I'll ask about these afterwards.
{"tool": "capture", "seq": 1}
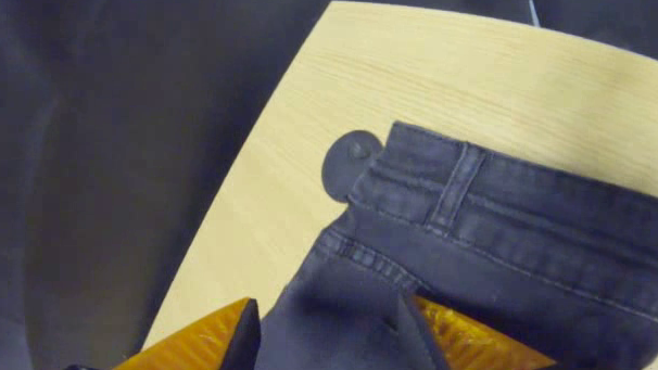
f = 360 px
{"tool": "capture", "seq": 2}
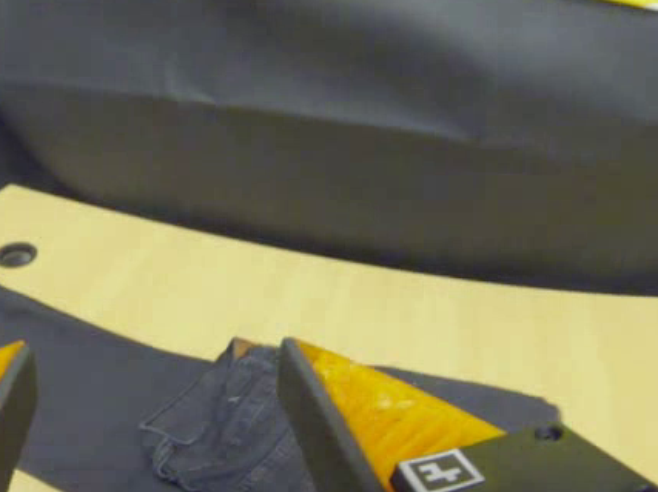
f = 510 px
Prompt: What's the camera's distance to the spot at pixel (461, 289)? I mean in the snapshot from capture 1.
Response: 15.4 centimeters

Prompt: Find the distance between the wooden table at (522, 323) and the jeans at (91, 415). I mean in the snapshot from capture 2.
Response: 44.7 centimeters

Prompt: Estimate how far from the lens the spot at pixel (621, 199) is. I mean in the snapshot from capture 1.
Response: 11.4 centimeters

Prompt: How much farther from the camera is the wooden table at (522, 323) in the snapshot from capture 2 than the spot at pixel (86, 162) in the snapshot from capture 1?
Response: 26.3 centimeters

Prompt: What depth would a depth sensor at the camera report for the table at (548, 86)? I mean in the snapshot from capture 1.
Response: 16.7 centimeters

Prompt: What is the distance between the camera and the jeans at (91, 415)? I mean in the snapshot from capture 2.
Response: 34.6 centimeters

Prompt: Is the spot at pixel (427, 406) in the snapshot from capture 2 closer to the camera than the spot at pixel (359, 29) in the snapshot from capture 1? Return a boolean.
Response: true

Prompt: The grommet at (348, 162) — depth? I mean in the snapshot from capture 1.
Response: 26.1 centimeters

